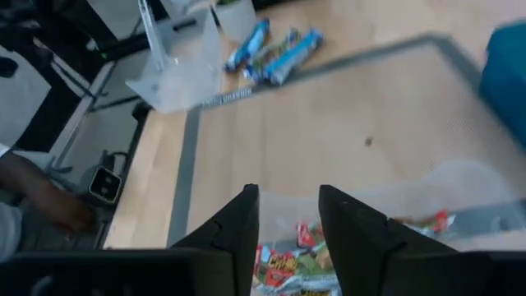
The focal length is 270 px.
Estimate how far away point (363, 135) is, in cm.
33.9
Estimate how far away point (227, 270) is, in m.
0.054
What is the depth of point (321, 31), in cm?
49.1
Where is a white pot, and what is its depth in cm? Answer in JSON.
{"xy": [236, 13], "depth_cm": 51.2}
